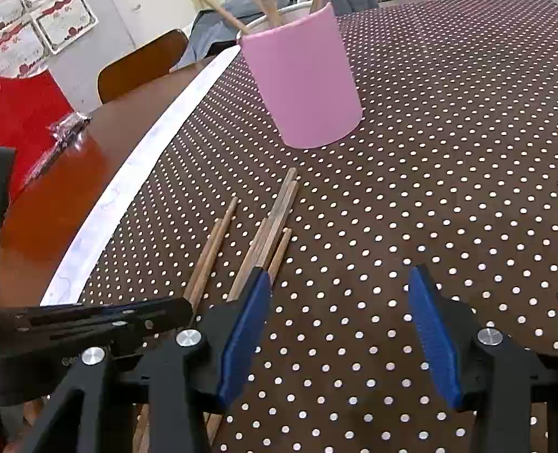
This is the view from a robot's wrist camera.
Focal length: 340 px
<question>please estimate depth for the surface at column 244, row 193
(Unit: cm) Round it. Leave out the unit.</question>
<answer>28</answer>
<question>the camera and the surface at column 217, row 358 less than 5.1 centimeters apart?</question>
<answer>no</answer>
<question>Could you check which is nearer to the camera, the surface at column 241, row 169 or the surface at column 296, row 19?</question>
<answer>surface at column 296, row 19</answer>
